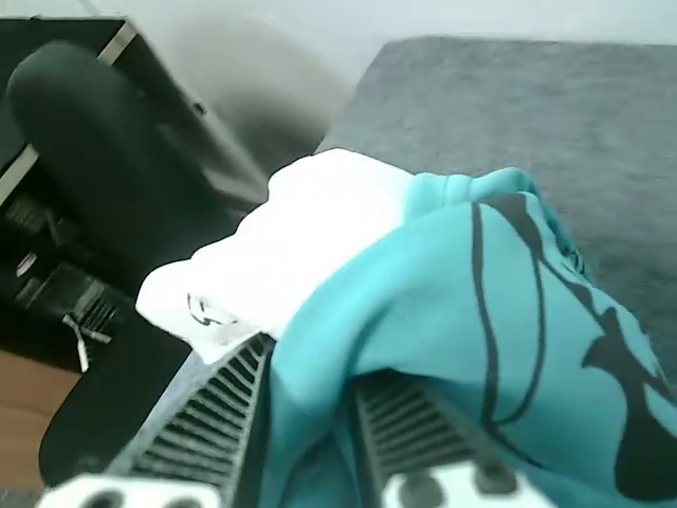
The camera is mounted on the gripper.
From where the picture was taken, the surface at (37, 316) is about 1249mm away.
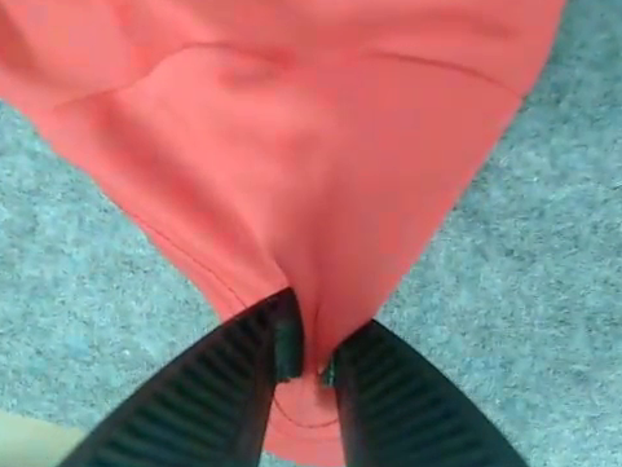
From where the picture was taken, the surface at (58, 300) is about 213mm away.
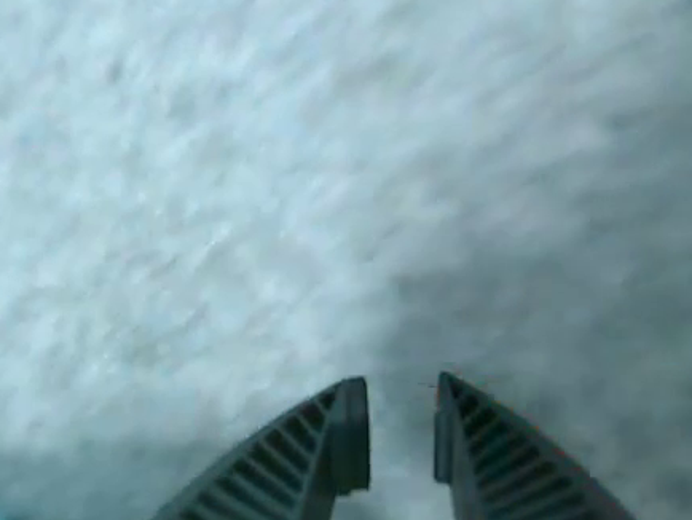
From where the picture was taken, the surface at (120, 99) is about 170mm away.
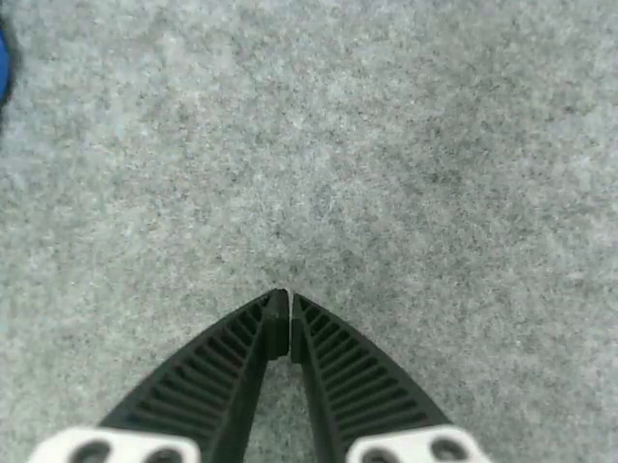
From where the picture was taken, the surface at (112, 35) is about 166mm away.
